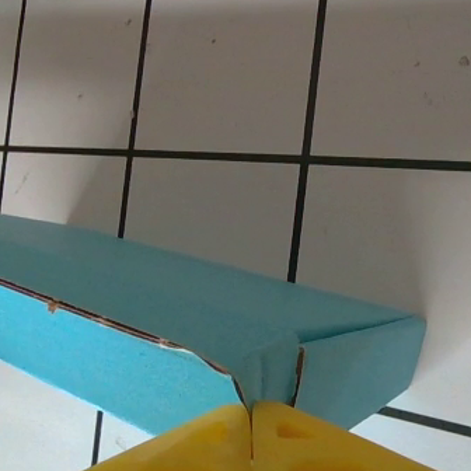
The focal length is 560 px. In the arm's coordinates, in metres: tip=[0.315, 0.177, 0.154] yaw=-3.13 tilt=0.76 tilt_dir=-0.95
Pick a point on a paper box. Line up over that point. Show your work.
Paper box: pixel (161, 337)
Going straight down, the gripper lands at: (377, 379)
Offset right in the image ≈ -0.015 m
Offset up in the image ≈ 0.017 m
Image right, in the arm's axes = (cos(yaw), sin(yaw)) = (cos(-3.13), sin(-3.13)) = (-1.000, -0.012)
Image up, in the arm's axes = (-sin(yaw), cos(yaw)) = (0.012, -1.000)
Move = offset right × image right + offset up × image up = -0.015 × (-1.000, -0.012) + 0.017 × (0.012, -1.000) = (0.015, -0.017) m
New position = tip + move = (0.315, 0.177) + (0.015, -0.017) = (0.330, 0.160) m
Length of the move = √(0.015² + (-0.017)²) = 0.023 m
Lined up already (within 0.02 m)? 0.023 ≥ 0.02, so no
